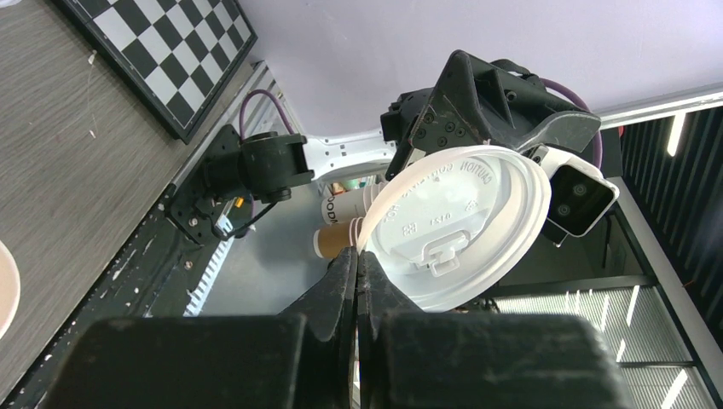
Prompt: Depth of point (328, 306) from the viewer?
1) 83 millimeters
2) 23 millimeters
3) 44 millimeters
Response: 1

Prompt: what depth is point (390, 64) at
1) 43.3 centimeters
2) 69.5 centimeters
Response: 2

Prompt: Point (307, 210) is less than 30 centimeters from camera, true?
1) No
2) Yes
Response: 1

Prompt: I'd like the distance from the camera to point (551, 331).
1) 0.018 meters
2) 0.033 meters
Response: 2

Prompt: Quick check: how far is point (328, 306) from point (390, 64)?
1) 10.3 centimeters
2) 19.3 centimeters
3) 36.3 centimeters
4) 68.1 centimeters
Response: 4

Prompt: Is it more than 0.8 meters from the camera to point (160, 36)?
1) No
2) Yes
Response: 1

